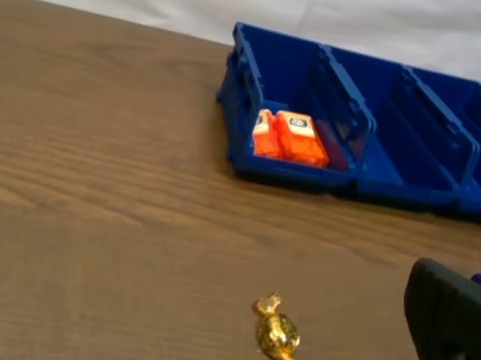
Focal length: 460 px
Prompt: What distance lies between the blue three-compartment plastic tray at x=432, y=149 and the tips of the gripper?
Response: approx. 40.4 centimetres

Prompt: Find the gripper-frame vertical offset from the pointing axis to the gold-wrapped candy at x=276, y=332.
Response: down 15.9 centimetres

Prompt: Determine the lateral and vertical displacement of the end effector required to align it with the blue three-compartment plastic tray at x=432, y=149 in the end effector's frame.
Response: right 21.8 centimetres / down 14.2 centimetres

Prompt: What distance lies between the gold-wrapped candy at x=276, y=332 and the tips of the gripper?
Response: approx. 20.3 centimetres

